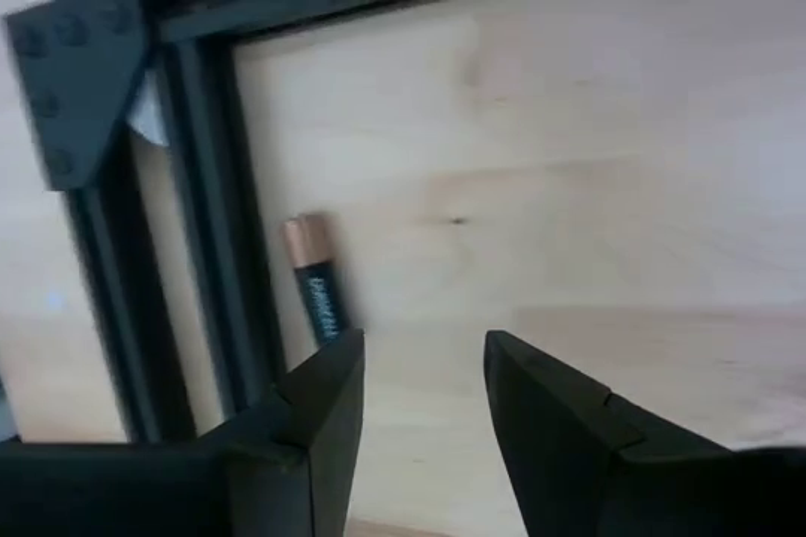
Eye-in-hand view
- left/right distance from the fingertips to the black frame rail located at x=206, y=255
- Left 2.9 inches.
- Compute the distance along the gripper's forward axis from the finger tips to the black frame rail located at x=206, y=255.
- ~2.6 inches.
